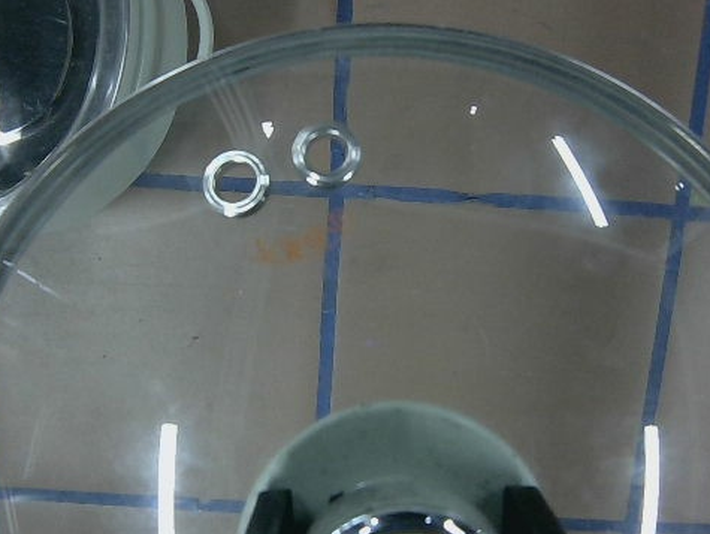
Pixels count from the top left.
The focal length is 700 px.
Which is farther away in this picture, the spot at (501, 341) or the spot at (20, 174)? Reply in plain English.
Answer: Seen from the camera, of the spot at (501, 341) and the spot at (20, 174) the further one is the spot at (501, 341).
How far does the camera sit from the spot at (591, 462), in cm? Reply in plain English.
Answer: Along the camera's viewing axis, the spot at (591, 462) is 51 cm out.
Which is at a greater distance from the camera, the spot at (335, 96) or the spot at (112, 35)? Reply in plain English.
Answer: When the spot at (335, 96) and the spot at (112, 35) are compared by camera distance, the farther is the spot at (335, 96).
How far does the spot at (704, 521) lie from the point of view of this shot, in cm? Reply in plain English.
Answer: The spot at (704, 521) lies at roughly 51 cm from the camera.
